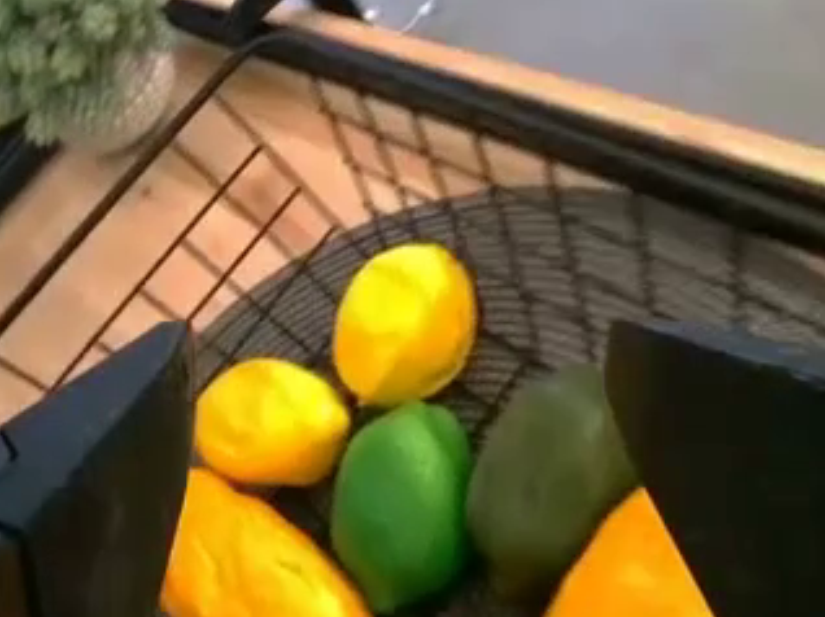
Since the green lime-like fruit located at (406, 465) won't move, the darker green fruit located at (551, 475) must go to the left in the image to meet it.
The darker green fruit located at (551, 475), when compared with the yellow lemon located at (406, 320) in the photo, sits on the right.
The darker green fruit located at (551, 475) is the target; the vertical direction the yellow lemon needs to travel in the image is down.
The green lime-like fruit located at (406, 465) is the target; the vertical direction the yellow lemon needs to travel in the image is down.
